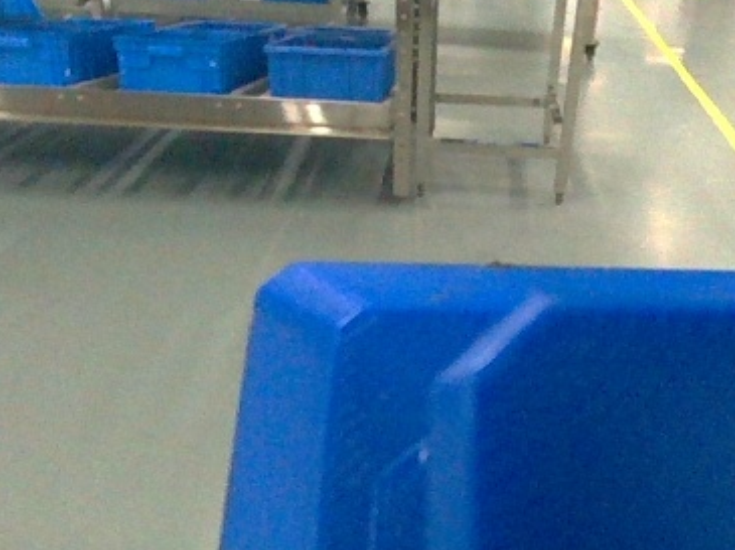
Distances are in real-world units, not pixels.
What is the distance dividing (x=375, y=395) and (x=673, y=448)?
0.081 ft

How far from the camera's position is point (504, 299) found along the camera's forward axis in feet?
0.23

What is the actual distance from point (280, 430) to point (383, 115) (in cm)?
242.0

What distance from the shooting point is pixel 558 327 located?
5.6 centimetres

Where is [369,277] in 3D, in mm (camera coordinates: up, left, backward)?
(0, 0, -79)

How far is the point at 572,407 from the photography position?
0.06m

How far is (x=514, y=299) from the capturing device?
0.07m

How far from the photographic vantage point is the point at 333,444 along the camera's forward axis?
66mm

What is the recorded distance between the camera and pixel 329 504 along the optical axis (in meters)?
0.06

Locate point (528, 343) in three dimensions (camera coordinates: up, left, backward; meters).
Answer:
(-0.005, -0.011, -0.056)

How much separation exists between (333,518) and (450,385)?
0.055ft

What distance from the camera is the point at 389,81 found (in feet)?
8.43

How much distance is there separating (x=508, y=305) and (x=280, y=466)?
0.93 inches

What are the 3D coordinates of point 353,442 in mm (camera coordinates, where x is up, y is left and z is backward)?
(-14, 1, -67)

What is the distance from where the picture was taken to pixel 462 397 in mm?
54

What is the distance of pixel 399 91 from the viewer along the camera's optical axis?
252.2 cm
